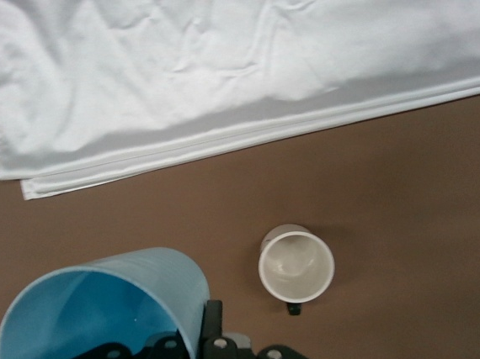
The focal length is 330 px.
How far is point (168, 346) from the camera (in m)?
0.116
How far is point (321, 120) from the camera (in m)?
0.468
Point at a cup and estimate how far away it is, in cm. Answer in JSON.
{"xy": [123, 298], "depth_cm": 19.1}
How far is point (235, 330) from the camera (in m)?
0.523
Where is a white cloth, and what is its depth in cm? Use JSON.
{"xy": [106, 92], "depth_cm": 49.6}
